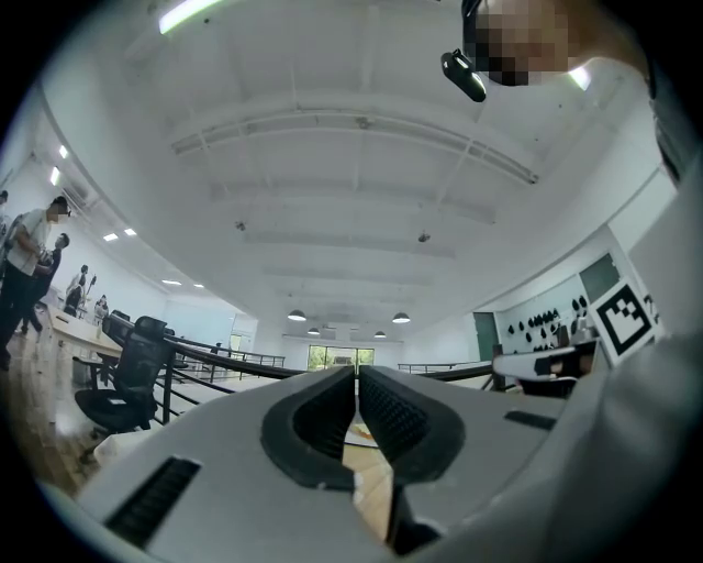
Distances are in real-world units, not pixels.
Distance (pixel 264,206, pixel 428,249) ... 4.01 m
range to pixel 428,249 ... 4.04 m
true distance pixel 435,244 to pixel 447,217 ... 0.95 m
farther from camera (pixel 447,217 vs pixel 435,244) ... pixel 435,244
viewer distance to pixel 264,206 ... 3.03 m
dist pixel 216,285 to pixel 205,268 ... 0.56 m
